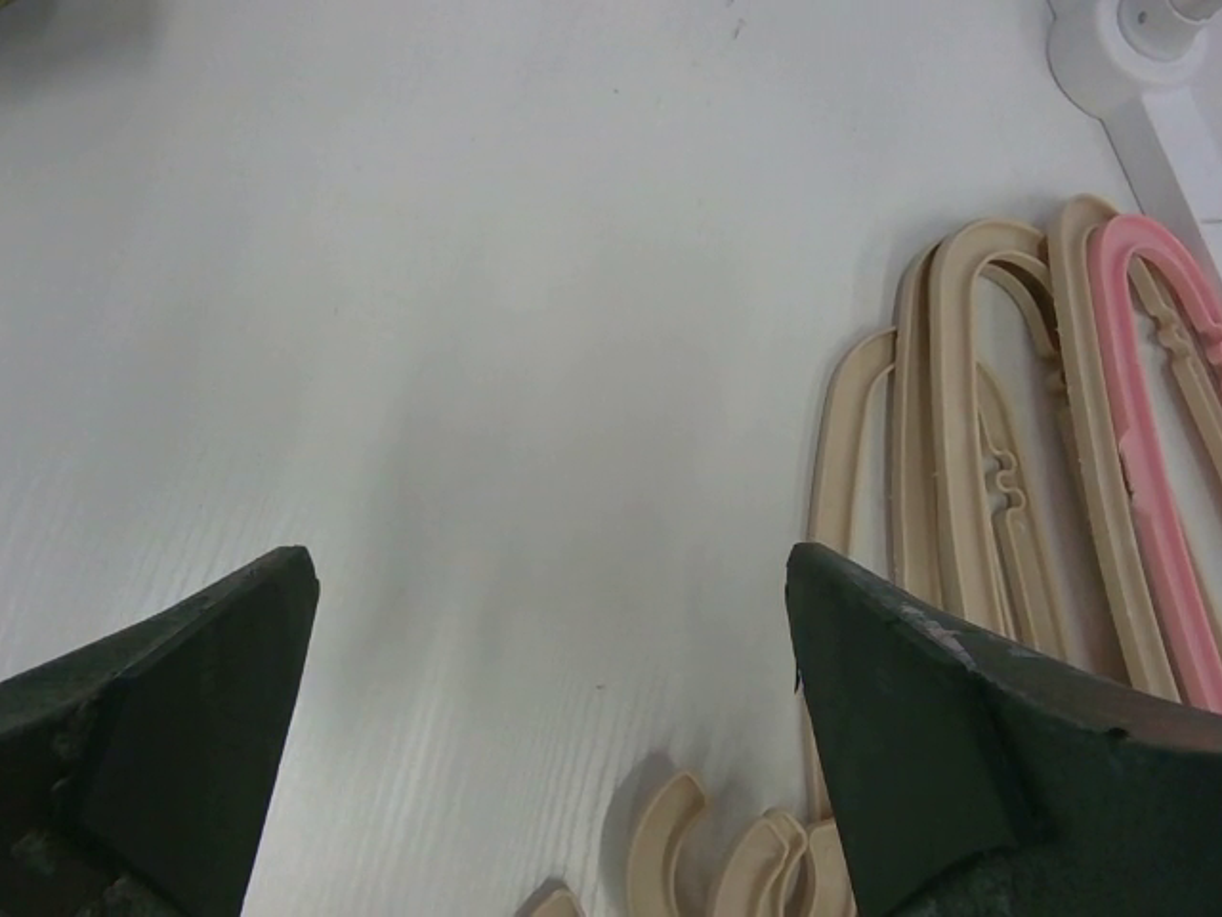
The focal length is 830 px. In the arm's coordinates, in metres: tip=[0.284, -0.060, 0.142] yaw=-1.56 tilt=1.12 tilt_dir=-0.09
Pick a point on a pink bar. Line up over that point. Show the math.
Pink bar: pixel (1127, 239)
Going straight down, the gripper lands at: (468, 603)
Gap right in the picture ~ 0.263 m
Gap up in the picture ~ 0.147 m
Picture right, in the arm's axes = (cos(yaw), sin(yaw)) = (cos(-1.56), sin(-1.56)) = (0.011, -1.000)
Picture up, in the arm's axes = (-sin(yaw), cos(yaw)) = (1.000, 0.011)
Move = gap right * picture right + gap up * picture up = 0.263 * (0.011, -1.000) + 0.147 * (1.000, 0.011) = (0.150, -0.261) m
New position = tip + move = (0.284, -0.060) + (0.150, -0.261) = (0.434, -0.321) m
Length of the move = sqrt(0.150**2 + (-0.261)**2) = 0.301 m
Lined up already (within 0.02 m)? 0.301 >= 0.02, so no
